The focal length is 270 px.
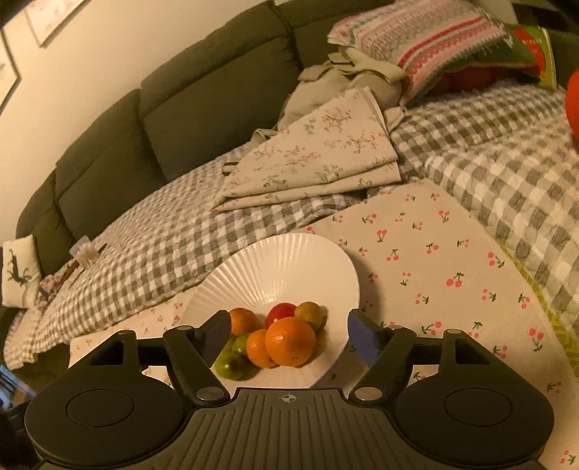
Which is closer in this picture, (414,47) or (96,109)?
(414,47)

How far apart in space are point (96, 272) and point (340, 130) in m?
0.608

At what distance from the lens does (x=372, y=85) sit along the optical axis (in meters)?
0.405

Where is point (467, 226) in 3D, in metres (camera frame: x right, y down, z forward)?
(0.175, -0.023, 0.225)

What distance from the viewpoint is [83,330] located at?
467mm

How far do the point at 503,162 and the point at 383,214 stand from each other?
6.35 inches

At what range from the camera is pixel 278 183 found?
1.286 ft

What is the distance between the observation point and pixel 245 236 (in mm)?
390

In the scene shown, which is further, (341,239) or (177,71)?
(177,71)

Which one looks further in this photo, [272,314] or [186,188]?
[186,188]

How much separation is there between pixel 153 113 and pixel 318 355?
3.164 feet

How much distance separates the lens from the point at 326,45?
0.654 metres

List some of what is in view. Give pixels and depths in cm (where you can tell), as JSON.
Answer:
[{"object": "white ribbed plate", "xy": [290, 264], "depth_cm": 31.4}, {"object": "cherry-print cloth", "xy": [452, 289], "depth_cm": 20.6}, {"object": "red fruit", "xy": [280, 312]}, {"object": "folded floral cloth", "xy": [318, 156], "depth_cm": 43.4}]

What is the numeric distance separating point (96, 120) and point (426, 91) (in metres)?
1.186

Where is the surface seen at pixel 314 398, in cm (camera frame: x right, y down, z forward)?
(0.6, 3.5, 5.6)

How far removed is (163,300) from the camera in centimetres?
41.7

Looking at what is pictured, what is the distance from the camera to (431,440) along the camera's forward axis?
3.8cm

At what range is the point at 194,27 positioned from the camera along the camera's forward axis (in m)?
0.752
